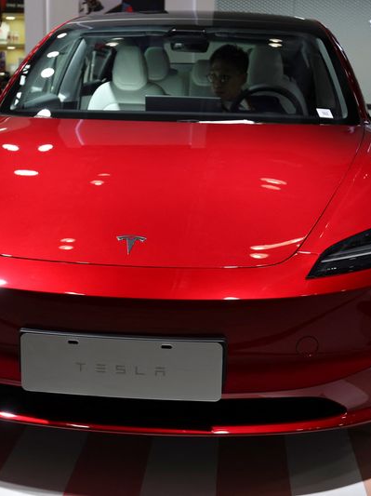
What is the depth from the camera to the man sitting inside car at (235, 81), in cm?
254.5
